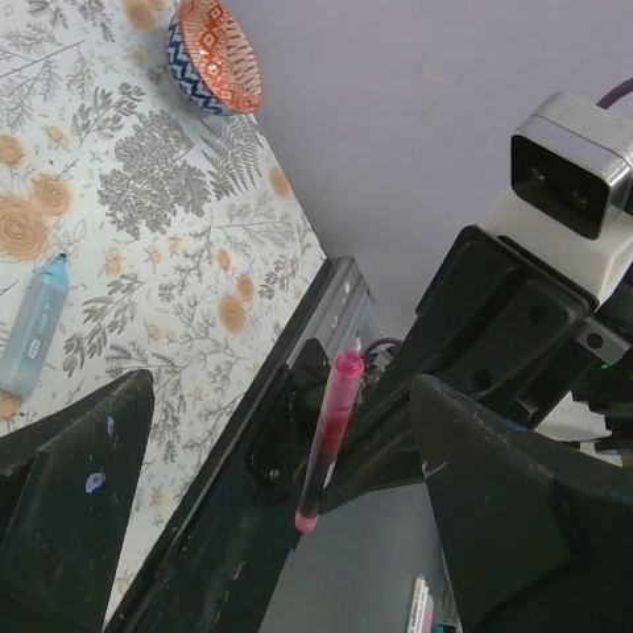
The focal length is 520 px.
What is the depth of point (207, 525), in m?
0.430
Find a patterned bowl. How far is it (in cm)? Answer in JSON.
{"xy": [214, 53], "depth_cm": 54.1}
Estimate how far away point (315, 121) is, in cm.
65.6
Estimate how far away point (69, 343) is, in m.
0.359
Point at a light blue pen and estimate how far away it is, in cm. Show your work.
Location: (32, 330)
Endpoints: (16, 317), (54, 331)
Size in the image = sqrt((54 - 16)**2 + (331 - 317)**2) = 40 px
True size ~ 2.4 cm
Distance from the camera = focal length * true size / size in the image = 520 * 2.4 / 40 = 31.2 cm
